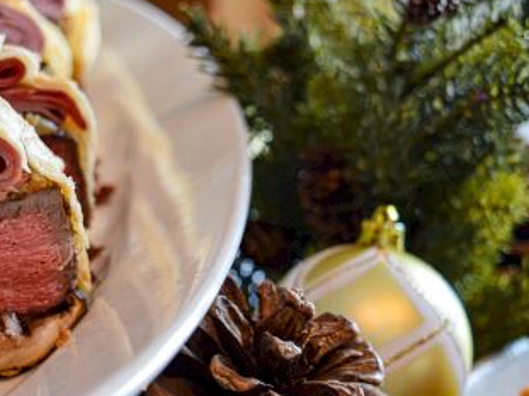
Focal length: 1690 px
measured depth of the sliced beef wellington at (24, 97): 23.0in.
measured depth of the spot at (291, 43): 26.4in.
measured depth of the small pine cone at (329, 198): 24.3in.
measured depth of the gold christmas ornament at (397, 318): 21.3in.
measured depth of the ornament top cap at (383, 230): 22.1in.
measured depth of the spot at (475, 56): 24.1in.
